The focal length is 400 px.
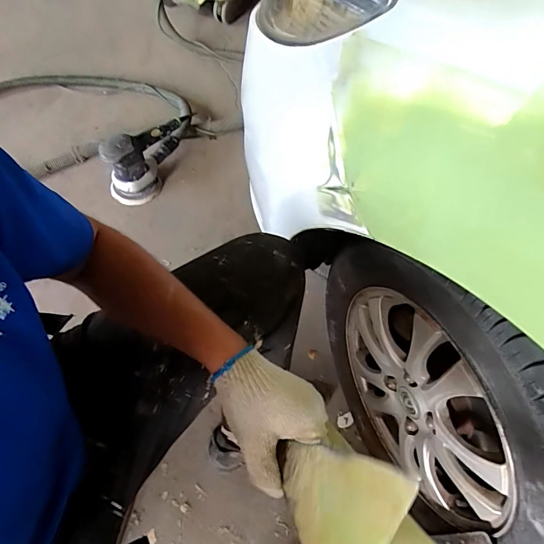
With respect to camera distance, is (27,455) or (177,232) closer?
(27,455)

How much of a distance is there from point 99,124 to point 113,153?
350mm

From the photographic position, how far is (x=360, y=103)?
39.0 cm

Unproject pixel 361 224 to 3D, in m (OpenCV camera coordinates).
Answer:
(0.098, -0.051, 0.434)

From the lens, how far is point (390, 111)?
1.165ft

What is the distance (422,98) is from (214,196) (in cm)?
87.2

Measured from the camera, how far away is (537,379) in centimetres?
37.6

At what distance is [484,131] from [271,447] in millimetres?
304

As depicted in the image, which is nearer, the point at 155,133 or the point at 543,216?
the point at 543,216

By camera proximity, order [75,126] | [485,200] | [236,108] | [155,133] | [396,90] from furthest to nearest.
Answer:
[236,108] → [75,126] → [155,133] → [396,90] → [485,200]

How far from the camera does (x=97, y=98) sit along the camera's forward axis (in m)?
1.350

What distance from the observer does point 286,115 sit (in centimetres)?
54.8

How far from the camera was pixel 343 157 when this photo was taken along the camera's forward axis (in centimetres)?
42.2

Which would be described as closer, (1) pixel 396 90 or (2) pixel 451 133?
(2) pixel 451 133

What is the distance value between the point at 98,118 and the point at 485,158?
129.5 centimetres

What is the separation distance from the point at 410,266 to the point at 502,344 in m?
0.139

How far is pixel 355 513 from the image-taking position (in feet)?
0.959

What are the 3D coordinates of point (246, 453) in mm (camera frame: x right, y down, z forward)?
(-22, 153, 335)

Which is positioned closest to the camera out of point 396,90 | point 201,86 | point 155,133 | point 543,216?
point 543,216

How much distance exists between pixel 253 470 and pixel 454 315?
0.895ft

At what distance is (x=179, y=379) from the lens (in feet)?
1.539

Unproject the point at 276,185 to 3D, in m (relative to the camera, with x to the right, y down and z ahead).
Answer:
(0.007, -0.133, 0.611)

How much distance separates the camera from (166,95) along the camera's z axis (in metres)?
1.309
